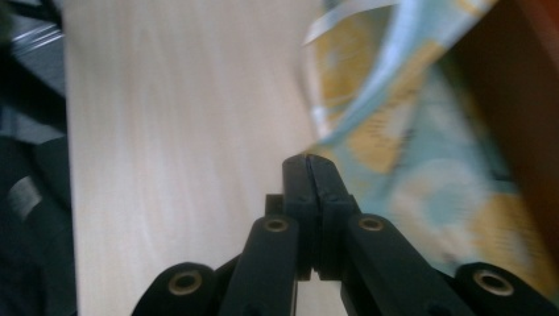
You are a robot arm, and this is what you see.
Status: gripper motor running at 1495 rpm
Distance of the spot at x=410, y=163 relative to pixel x=415, y=220? A rough figure will do.

Looks like 3 cm.

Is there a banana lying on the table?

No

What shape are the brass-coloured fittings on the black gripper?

The brass-coloured fittings are round, like rings.

Please identify which of pixel x=179, y=69 and the spot at x=410, y=163 is nearest the camera.

The spot at x=410, y=163, it seems.

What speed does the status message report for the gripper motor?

The gripper motor is reported to be running at 1495 rpm.

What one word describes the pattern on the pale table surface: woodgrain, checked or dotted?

Woodgrain

